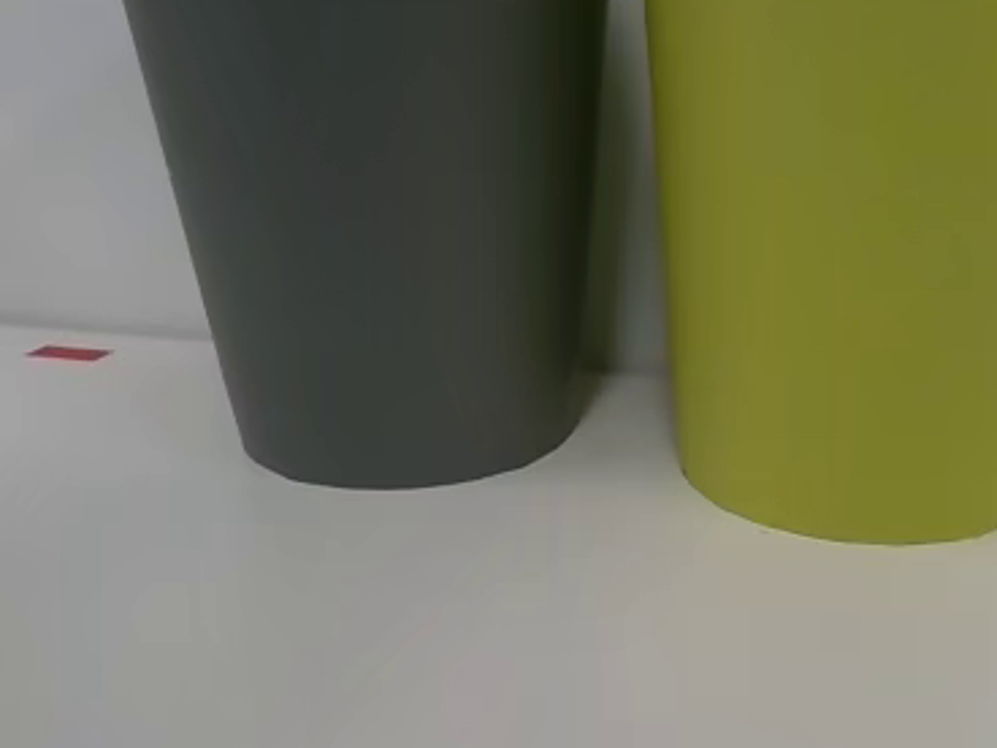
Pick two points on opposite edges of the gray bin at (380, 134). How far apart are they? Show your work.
Physical span ~ 16.4 cm
Edges: (169, 166), (594, 166)
Apparent span = 594 - 169 = 425 px
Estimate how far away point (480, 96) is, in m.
0.374
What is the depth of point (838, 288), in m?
0.358
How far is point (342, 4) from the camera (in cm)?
34.2
